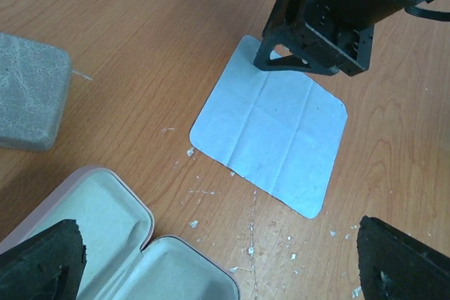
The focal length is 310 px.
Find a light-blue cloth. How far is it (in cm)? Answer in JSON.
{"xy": [271, 125], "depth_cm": 28.7}
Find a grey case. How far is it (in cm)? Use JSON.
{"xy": [18, 76], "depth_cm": 18.2}
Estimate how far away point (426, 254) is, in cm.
6.6
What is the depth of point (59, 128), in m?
0.21
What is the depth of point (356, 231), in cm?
28.8
